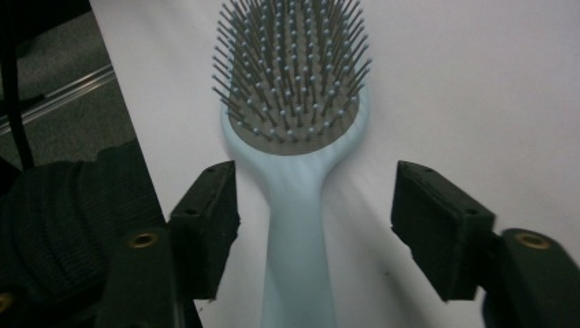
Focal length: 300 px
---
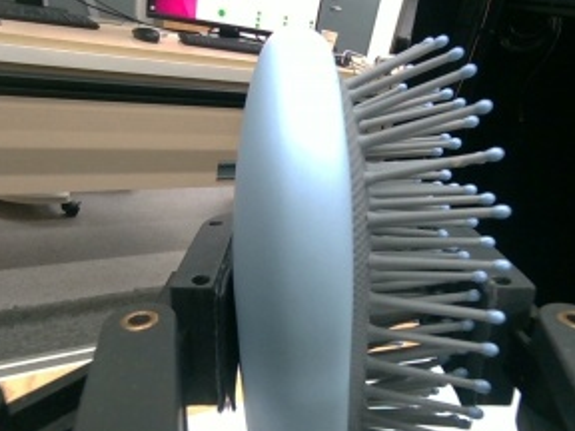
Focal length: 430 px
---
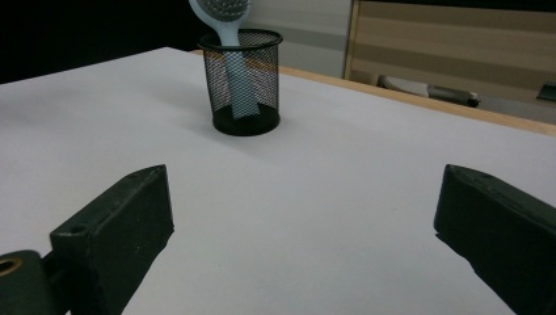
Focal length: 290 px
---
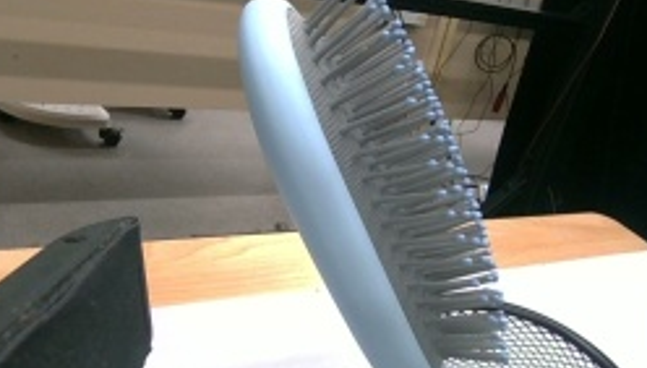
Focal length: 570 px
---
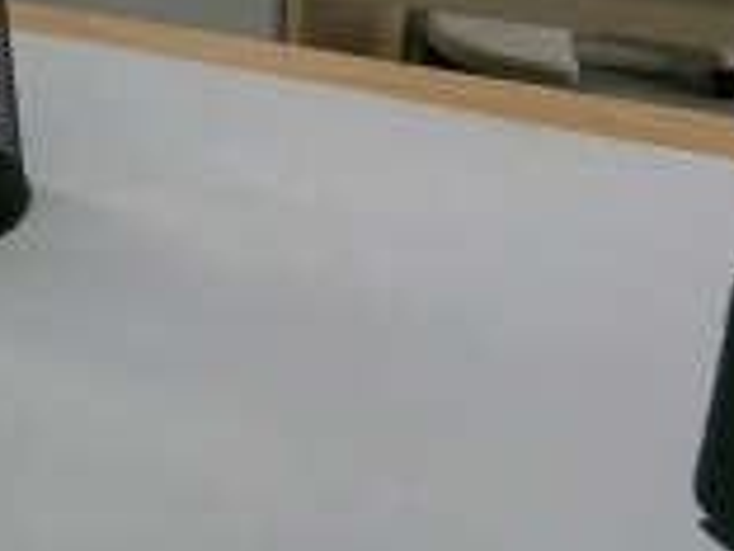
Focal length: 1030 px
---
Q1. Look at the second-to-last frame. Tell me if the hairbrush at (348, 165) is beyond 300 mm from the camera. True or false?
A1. False.

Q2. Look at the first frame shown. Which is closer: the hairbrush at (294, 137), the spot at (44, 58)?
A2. The hairbrush at (294, 137).

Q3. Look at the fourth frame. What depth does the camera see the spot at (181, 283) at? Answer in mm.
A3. Approximately 377 mm.

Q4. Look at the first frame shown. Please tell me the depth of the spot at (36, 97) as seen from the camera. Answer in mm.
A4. Approximately 982 mm.

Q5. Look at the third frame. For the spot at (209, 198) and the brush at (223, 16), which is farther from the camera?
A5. The brush at (223, 16).

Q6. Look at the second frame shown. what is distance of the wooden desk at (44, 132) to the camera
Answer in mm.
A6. Approximately 1136 mm.

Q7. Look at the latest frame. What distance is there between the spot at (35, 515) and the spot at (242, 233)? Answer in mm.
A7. Approximately 141 mm.

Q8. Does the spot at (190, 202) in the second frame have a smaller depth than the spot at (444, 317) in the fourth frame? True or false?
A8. False.

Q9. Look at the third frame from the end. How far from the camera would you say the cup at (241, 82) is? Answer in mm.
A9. Approximately 290 mm.

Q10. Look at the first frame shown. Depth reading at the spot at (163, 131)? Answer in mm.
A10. Approximately 163 mm.

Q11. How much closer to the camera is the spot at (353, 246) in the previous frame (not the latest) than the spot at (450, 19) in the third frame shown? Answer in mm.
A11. 1029 mm.

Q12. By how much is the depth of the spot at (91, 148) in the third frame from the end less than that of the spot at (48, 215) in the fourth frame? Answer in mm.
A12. 1143 mm.

